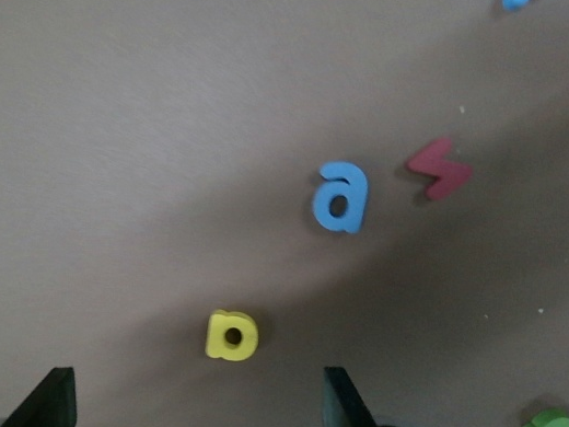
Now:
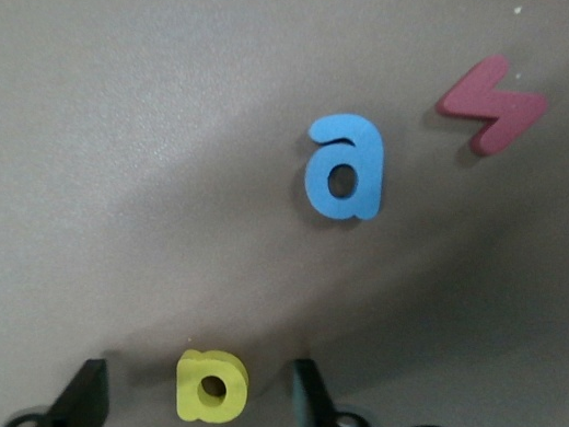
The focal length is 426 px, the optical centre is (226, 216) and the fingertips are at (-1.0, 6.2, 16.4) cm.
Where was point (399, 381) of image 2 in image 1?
[361, 342]
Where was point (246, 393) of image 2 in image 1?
[257, 342]
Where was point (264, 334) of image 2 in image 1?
[273, 302]
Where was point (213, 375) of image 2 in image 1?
[235, 327]
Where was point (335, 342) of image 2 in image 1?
[322, 311]
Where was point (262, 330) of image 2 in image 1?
[272, 299]
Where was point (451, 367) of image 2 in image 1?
[395, 336]
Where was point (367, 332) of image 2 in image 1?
[344, 307]
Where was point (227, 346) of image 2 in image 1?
[245, 308]
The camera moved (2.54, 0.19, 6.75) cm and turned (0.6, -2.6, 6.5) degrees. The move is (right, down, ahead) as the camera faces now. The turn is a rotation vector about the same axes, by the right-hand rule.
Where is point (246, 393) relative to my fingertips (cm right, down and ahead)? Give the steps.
In image 1: (257, 342)
Lens distortion: small
With the camera's turn undone = (257, 342) rotated by (-0.6, 2.6, -6.5) degrees = (291, 342)
Disparity in y = 342 - 393 = -51 px
Pixels from centre = 342 - 216 = 126 px
Depth = (focal length * move down - pixels from centre * move ahead) / disparity = (426 * 0.19 - 126 * 6.75) / (-51) = (80.94 - 850.5) / (-51) = -769.56 / (-51) = 15.1 cm
Right of the camera = (x - centre x) * depth / focal length = (246 - 226) * 15.1 / 426 = 0.7 cm
Down from the camera = (y - centre y) * depth / focal length = (393 - 216) * 15.1 / 426 = 6.3 cm
Offset = (right, down, depth) - fingertips = (0.7, 6.3, 15.1) - (-1.0, 6.2, 16.4) = (1.7, 0.1, -1.3) cm
Between the fingers? yes
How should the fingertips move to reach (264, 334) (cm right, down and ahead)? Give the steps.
In image 1: (273, 302)
Lens distortion: small
With the camera's turn undone = (273, 302) rotated by (-0.6, 2.6, -6.5) degrees = (303, 300)
Disparity in x = 303 - 264 = 39 px
Pixels from centre = 303 - 226 = 77 px
Depth = (focal length * move right - pixels from centre * move ahead) / disparity = (426 * 2.54 - 77 * 6.75) / 39 = (1082.04 - 519.75) / 39 = 562.29 / 39 = 14.4 cm
Right of the camera = (x - centre x) * depth / focal length = (264 - 226) * 14.4 / 426 = 1.3 cm
Down from the camera = (y - centre y) * depth / focal length = (334 - 216) * 14.4 / 426 = 4.0 cm
Offset = (right, down, depth) - fingertips = (1.3, 4.0, 14.4) - (-1.0, 6.2, 16.4) = (2.3, -2.2, -2.0) cm
Between the fingers? no
